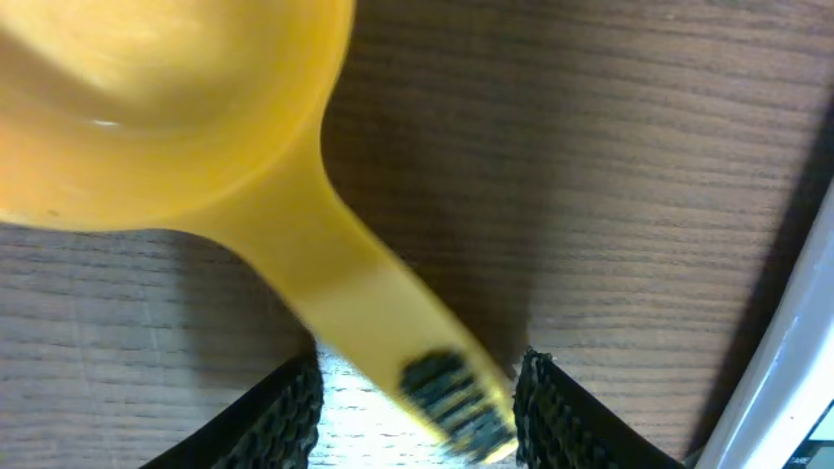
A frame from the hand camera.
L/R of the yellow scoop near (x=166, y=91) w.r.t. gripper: Left.
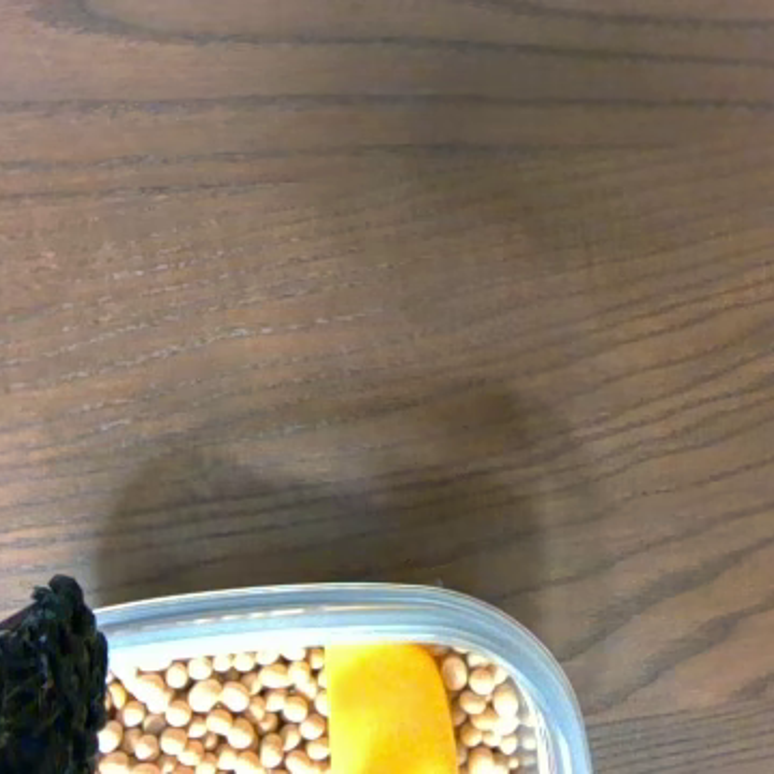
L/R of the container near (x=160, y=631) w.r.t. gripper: Left.
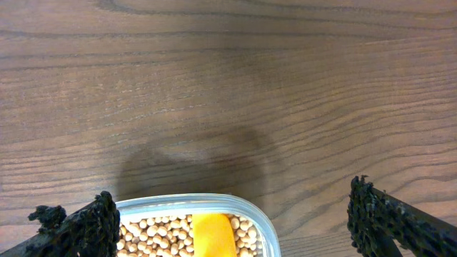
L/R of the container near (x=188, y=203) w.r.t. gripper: Left.
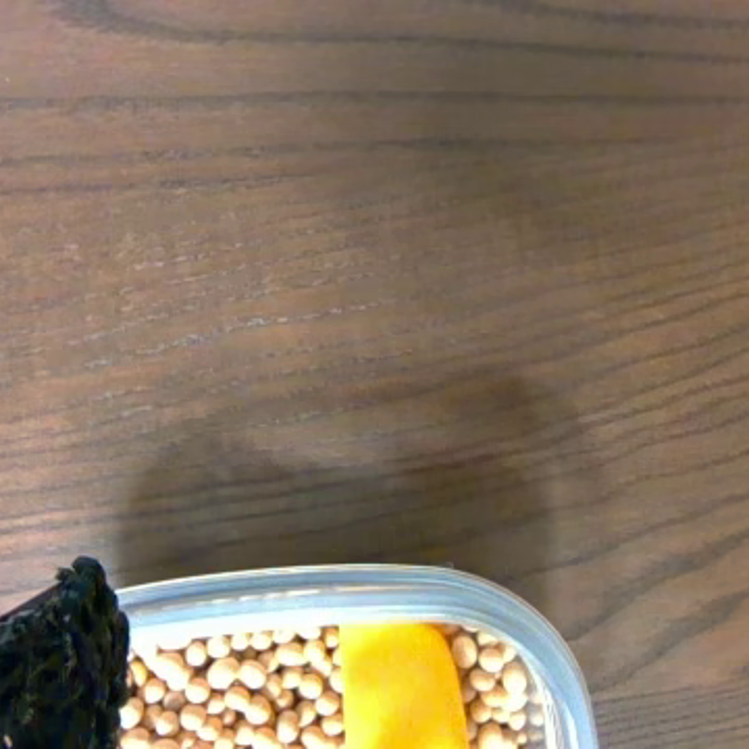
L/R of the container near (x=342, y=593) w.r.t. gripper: Left.
